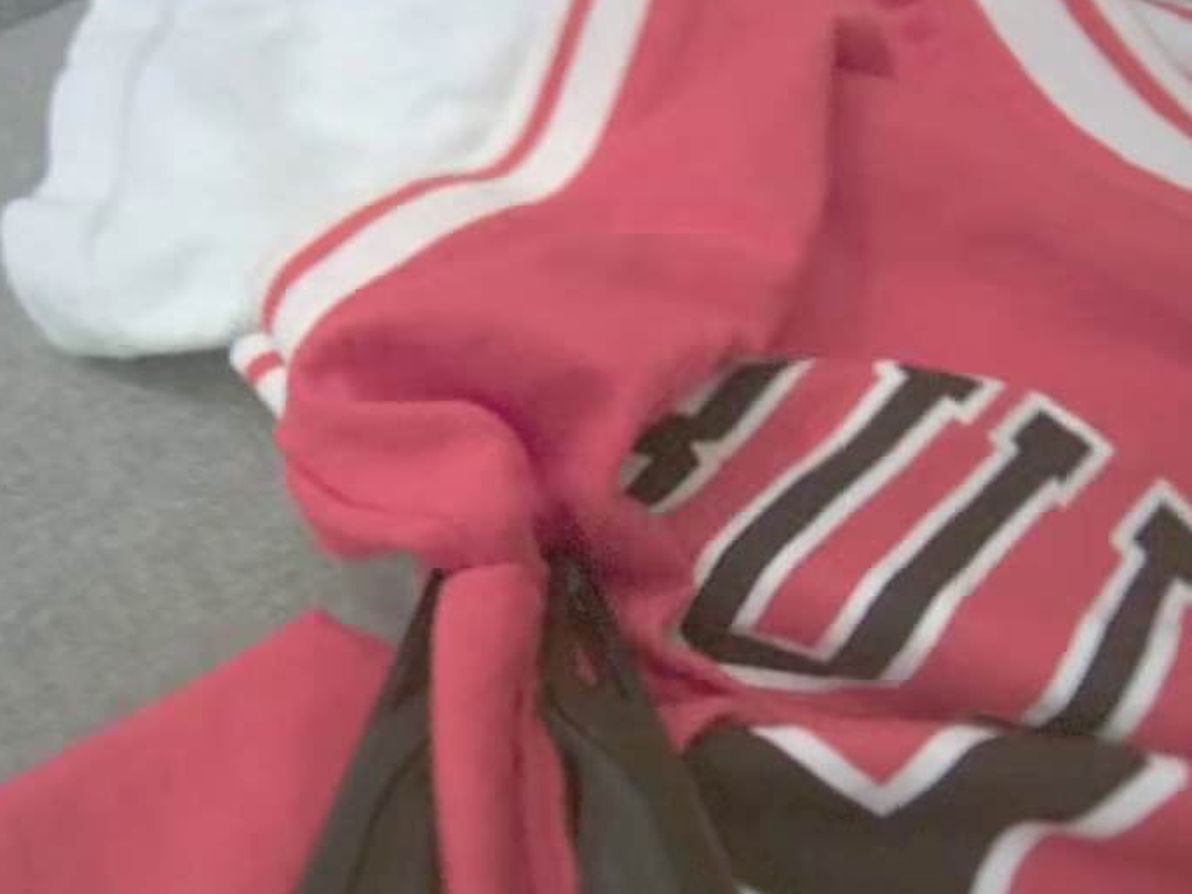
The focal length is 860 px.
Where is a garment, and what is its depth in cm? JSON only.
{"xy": [915, 290], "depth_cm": 11.7}
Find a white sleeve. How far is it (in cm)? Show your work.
Pixel: (279, 84)
Endpoints: (2, 216), (518, 60)
Size in the image = sqrt((518 - 2)**2 + (216 - 60)**2) = 539 px
Physical size ~ 8.5 cm
Depth = focal length * physical size / size in the image = 860 * 8.5 / 539 = 13.6 cm
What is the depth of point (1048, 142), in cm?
12.3
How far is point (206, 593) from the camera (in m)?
0.114
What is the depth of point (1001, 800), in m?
0.081
